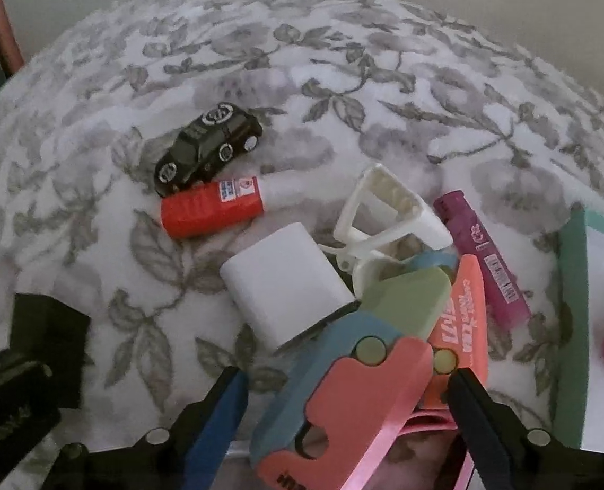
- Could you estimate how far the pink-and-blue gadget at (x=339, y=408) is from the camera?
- 9.3 centimetres.
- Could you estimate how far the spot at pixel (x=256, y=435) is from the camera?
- 9.6 centimetres.
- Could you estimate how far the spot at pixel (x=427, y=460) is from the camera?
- 11.1 centimetres.
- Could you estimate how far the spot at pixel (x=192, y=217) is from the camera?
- 15.4 centimetres.
